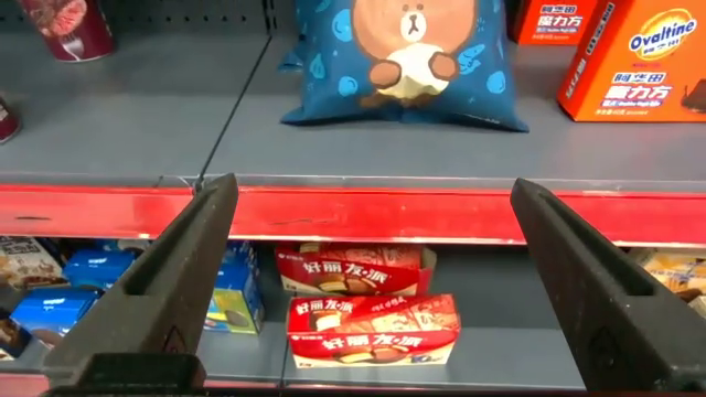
Q: Point (354, 199) from point (88, 56), distance? I need it in inches. Return JSON.
A: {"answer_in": 15.2}
Q: Find the blue bear-print snack bag. Give the pixel, then the depth in inches. Return JSON.
A: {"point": [403, 61], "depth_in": 10.0}
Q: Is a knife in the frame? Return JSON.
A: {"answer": false}
